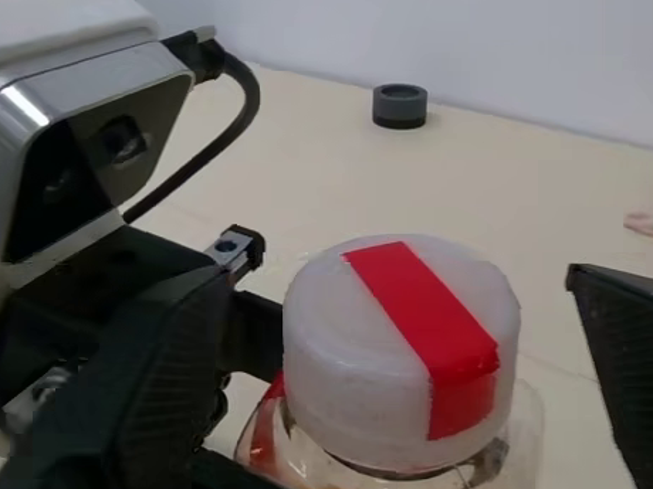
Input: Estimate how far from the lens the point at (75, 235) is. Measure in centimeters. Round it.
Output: The point at (75, 235) sits about 14 centimeters away.
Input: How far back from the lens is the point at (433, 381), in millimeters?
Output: I'd estimate 83 millimeters.
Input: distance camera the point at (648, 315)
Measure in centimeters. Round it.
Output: I'd say 8 centimeters.
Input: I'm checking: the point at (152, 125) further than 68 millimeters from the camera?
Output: Yep
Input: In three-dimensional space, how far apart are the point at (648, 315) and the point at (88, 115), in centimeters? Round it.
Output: Best guess: 10 centimeters.
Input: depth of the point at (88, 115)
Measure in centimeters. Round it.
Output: The depth is 10 centimeters.
